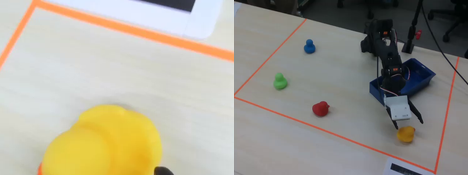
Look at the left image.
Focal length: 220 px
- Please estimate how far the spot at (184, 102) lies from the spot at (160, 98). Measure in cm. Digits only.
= 2.0
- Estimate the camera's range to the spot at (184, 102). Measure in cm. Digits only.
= 18.0
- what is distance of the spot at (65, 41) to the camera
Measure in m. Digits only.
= 0.239
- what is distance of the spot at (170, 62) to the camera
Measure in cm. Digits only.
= 19.8
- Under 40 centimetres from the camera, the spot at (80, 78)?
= yes
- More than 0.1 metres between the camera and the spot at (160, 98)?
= yes
